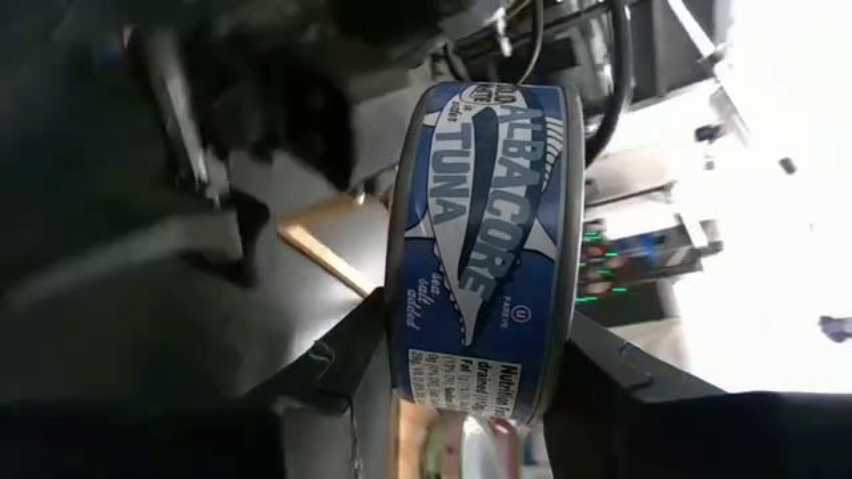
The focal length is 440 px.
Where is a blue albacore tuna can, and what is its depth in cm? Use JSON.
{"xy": [486, 240], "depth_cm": 7.9}
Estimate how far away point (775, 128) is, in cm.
338.7
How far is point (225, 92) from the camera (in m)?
0.172
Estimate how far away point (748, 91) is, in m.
3.505
